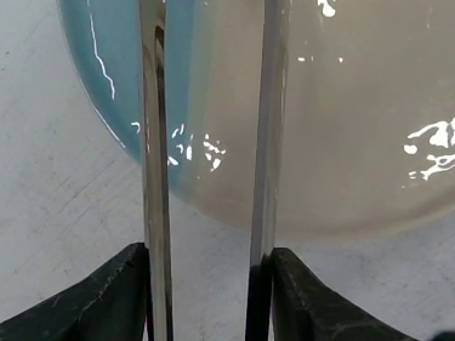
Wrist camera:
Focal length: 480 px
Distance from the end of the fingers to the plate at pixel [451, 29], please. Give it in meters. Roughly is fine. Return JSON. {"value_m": 0.12}
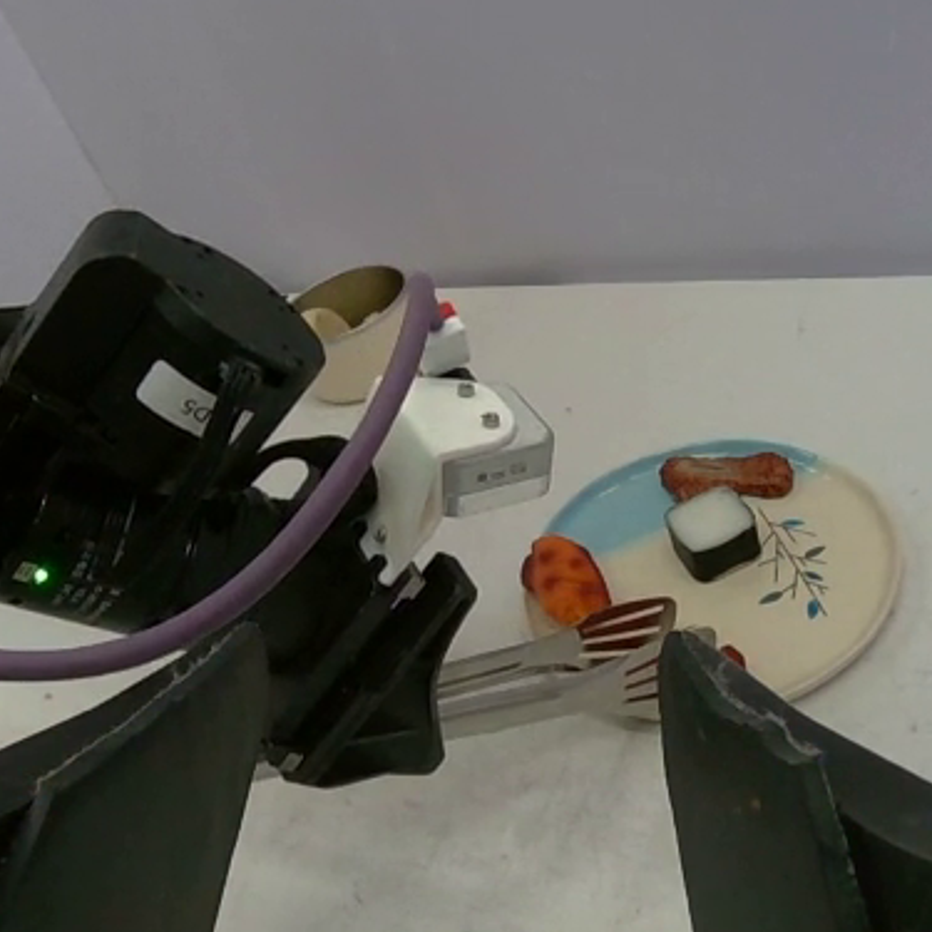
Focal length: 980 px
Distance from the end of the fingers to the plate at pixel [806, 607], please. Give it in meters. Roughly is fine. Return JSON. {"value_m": 0.39}
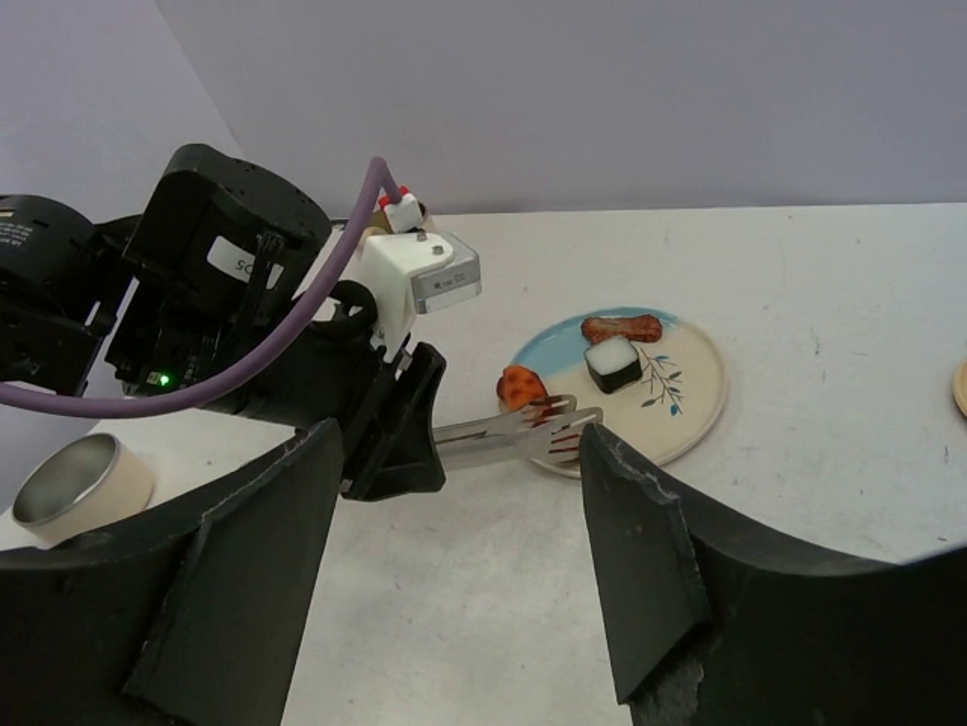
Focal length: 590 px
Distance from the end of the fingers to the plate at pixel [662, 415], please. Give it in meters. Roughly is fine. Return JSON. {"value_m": 0.39}
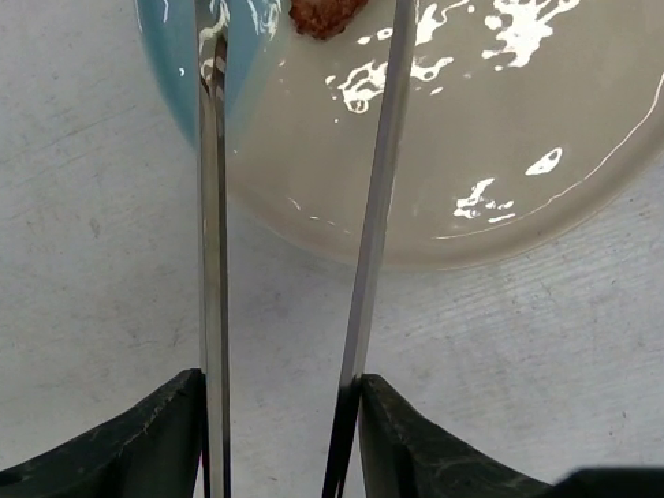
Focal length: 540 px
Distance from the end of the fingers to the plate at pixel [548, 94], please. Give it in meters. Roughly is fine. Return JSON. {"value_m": 0.14}
